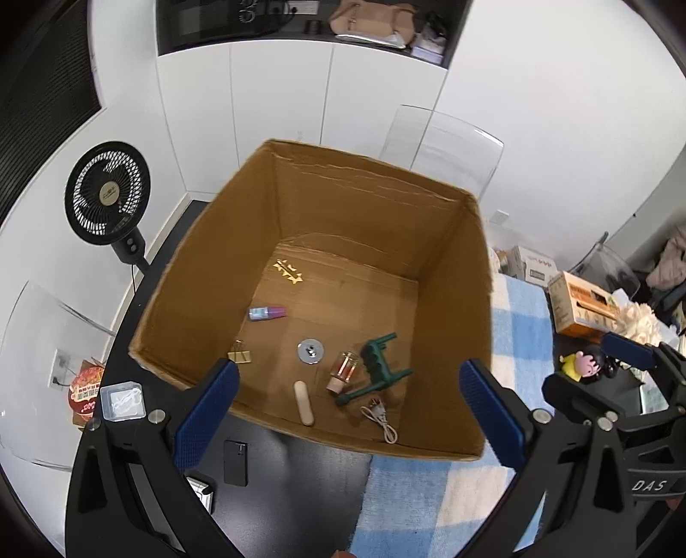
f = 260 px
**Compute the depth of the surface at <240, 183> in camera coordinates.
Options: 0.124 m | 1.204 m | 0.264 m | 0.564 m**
0.264 m

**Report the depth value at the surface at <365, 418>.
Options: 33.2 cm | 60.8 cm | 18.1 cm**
33.2 cm

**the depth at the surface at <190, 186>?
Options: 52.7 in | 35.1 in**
52.7 in

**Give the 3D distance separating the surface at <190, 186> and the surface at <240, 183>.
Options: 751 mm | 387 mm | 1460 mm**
1460 mm

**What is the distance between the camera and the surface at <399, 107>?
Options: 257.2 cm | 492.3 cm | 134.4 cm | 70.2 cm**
70.2 cm

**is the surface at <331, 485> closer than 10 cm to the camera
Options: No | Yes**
No

